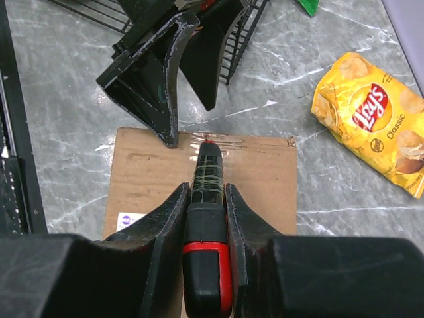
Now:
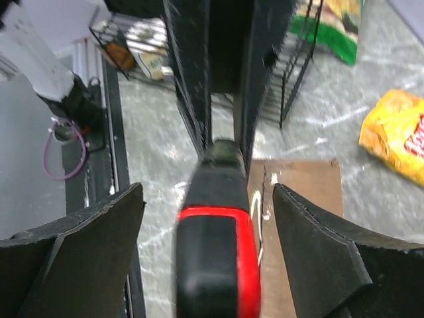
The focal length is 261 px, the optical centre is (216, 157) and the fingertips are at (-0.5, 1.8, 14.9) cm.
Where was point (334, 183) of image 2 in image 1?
[290, 166]
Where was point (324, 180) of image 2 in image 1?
[279, 162]
